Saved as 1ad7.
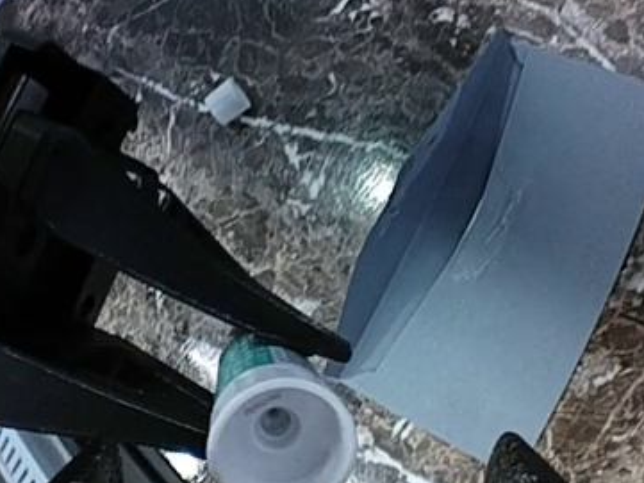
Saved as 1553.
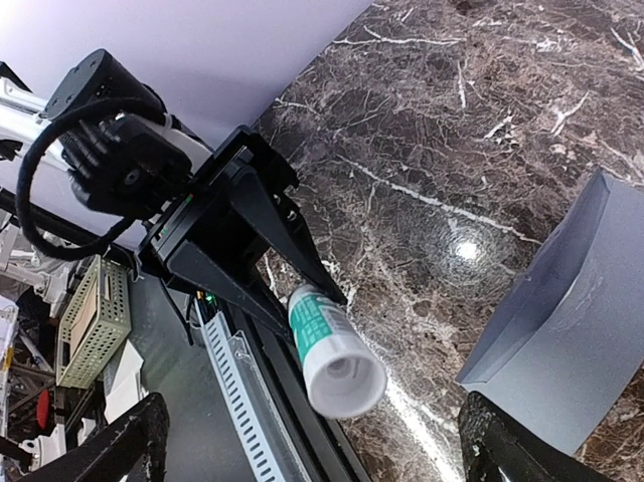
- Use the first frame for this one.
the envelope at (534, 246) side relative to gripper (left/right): Right
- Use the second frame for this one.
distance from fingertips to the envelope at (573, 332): 221mm
